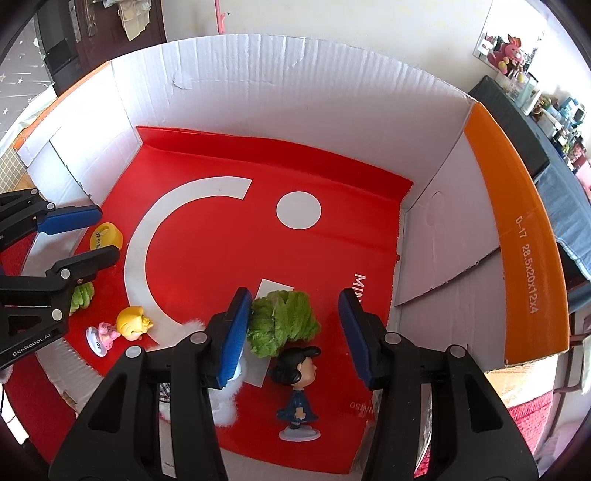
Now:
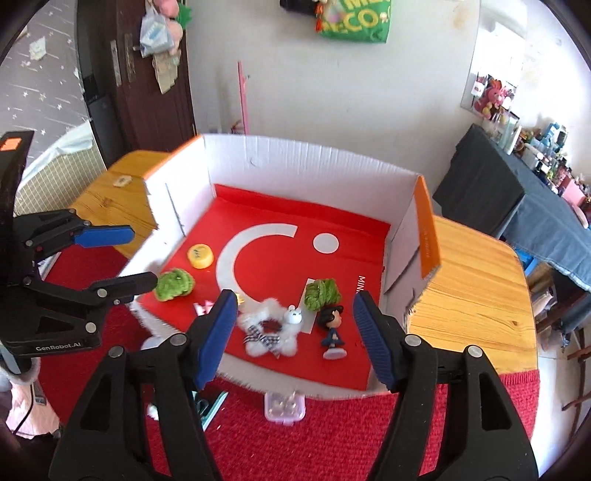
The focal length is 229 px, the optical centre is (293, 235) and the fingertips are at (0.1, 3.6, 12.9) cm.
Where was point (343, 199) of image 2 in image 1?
[331, 132]
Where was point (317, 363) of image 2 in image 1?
[270, 439]
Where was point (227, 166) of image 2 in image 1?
[145, 96]
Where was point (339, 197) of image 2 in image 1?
[324, 130]
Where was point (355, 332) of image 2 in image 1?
[338, 390]
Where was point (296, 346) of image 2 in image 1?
[234, 413]
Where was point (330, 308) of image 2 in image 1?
[297, 352]
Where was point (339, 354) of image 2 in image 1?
[307, 436]
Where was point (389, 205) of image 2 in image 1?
[415, 147]
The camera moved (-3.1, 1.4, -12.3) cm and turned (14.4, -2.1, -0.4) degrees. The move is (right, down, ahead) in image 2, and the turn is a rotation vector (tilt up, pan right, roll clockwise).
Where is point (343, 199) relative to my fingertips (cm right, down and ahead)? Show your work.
In image 1: (331, 132)
Lens distortion: small
Without the rotation = (331, 132) rotated by (-14.4, 2.1, 0.4) degrees = (337, 195)
Shift in x = 337 - 343 = -6 px, too small to triangulate
Depth by eye ≈ 27.8 cm
Right of the camera ≈ 6.3 cm
Down from the camera ≈ -4.6 cm
From the fingertips = (right, down, depth) - fingertips = (6.3, -4.6, 27.8) - (0.1, 3.6, 12.9) = (6.2, -8.2, 14.9) cm
Would the fingertips close on that exact spot? no
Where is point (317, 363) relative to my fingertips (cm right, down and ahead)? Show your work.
In image 1: (270, 439)
Lens distortion: too large to triangulate
Depth by eye ≈ 18.4 cm
Right of the camera ≈ 2.2 cm
Down from the camera ≈ 11.6 cm
From the fingertips = (right, down, depth) - fingertips = (2.2, 11.6, 18.4) - (0.1, 3.6, 12.9) = (2.1, 8.0, 5.5) cm
Would the fingertips close on that exact spot? no
